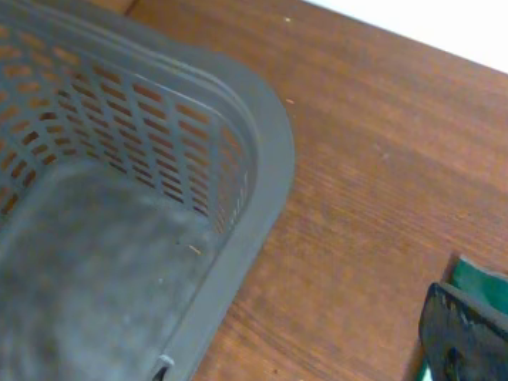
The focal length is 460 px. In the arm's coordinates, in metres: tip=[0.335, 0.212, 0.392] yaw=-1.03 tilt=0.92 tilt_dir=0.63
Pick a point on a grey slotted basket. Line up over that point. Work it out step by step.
Grey slotted basket: pixel (96, 176)
Spot straight below the gripper: (238, 364)
Error right in the picture ~ -0.156 m
Error up in the picture ~ 0.194 m
Picture right, in the arm's axes = (cos(yaw), sin(yaw)) = (cos(-1.03), sin(-1.03)) = (0.515, -0.857)
Picture up, in the arm's axes = (-sin(yaw), cos(yaw)) = (0.857, 0.515)
Move = error right * picture right + error up * picture up = -0.156 * (0.515, -0.857) + 0.194 * (0.857, 0.515) = (0.086, 0.234) m
Goal = tip + move = (0.335, 0.212) + (0.086, 0.234) = (0.421, 0.446) m
Length of the move = sqrt(0.086**2 + 0.234**2) = 0.249 m
Lined up to begin with (within 0.02 m)? 0.249 >= 0.02, so no
